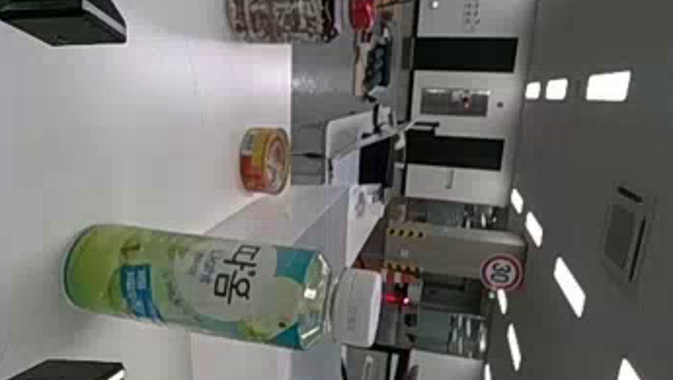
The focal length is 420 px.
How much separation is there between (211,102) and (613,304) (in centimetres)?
460.4

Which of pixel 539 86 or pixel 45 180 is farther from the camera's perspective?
pixel 539 86

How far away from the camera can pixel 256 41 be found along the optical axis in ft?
1.374

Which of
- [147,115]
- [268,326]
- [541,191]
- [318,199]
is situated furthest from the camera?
[541,191]

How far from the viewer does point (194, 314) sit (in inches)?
8.73

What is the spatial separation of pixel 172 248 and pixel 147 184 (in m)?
0.095

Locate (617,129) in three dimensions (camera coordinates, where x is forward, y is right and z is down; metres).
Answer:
(4.265, 2.826, -0.608)

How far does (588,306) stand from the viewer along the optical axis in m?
4.460

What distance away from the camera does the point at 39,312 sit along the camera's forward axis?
0.228 m

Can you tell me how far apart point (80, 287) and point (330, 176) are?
100.9 cm

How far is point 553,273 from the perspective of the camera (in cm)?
571.9

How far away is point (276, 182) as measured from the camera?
0.478 m

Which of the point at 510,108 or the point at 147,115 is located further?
the point at 510,108

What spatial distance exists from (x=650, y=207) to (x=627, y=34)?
6.429 ft

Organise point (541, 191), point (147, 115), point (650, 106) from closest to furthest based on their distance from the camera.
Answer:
point (147, 115) < point (650, 106) < point (541, 191)

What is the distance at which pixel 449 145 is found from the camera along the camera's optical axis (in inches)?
363.31

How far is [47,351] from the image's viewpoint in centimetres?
23.4

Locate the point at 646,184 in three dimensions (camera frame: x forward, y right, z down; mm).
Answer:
(3578, 2629, -49)

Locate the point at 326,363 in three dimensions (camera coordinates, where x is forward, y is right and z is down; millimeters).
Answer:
(656, -16, 274)

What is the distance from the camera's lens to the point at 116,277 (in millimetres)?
231

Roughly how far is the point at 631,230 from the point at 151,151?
439.4 cm

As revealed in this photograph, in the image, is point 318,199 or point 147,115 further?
point 318,199

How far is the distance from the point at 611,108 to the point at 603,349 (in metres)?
2.467
